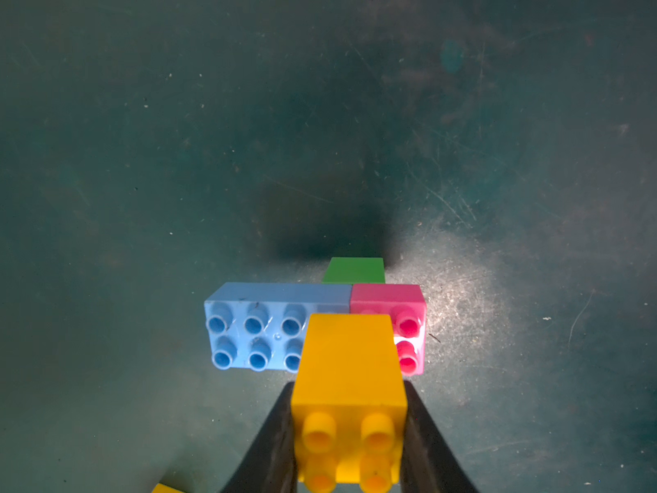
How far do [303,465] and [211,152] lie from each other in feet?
0.52

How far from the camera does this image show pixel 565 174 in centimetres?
14.4

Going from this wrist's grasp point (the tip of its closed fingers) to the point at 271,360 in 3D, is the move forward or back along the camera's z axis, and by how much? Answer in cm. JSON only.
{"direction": "forward", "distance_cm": 3.0}

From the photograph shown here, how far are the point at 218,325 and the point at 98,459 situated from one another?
0.24 meters

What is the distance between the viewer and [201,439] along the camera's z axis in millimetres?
227

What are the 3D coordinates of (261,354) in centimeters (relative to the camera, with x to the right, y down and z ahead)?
(-2.9, 4.4, 12.2)

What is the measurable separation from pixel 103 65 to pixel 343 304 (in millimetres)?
196

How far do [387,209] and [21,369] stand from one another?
0.32 metres

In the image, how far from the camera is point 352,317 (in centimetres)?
10.4

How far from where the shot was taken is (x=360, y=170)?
16.0 cm

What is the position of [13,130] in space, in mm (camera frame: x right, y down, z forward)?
(-206, -71, 190)

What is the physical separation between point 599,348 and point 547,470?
0.09 metres

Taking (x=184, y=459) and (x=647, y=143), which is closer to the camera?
(x=647, y=143)

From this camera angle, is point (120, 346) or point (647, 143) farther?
point (120, 346)

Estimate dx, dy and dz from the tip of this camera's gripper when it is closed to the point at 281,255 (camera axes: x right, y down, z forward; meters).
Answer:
(-0.035, -0.044, 0.084)

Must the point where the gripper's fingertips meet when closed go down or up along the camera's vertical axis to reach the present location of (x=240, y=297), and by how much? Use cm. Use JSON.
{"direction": "up", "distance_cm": 2.8}

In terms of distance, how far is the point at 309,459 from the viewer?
0.08m

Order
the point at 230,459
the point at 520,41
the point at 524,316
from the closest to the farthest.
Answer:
the point at 520,41 → the point at 524,316 → the point at 230,459

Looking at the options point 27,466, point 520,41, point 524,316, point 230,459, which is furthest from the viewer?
point 27,466

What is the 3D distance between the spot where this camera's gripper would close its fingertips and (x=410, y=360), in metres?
0.04

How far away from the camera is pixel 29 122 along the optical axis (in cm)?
18.7

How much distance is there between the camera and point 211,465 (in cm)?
23.2

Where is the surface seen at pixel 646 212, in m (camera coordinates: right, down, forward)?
(0.174, -0.017, 0.142)

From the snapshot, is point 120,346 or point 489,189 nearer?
point 489,189

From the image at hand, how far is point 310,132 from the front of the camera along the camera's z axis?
16.0 cm

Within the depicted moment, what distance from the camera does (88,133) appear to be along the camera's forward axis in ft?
0.60

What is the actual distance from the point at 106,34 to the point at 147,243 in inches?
4.62
